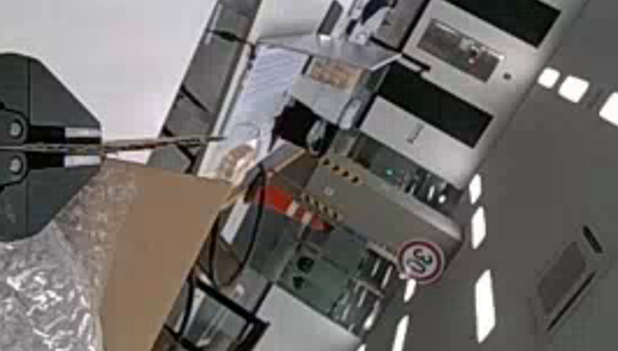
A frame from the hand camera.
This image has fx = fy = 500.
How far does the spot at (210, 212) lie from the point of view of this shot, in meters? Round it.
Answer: 0.41 m
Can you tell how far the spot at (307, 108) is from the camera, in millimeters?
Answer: 1475 mm
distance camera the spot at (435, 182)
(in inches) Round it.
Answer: 350 in
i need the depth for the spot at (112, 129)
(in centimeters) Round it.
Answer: 47 cm
